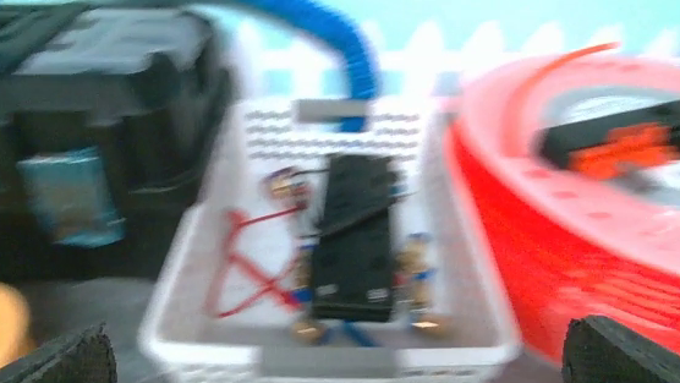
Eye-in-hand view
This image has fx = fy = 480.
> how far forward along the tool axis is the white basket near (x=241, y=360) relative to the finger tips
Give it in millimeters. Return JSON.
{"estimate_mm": 112}
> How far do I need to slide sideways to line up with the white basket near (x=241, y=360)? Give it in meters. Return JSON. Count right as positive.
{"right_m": -0.045}
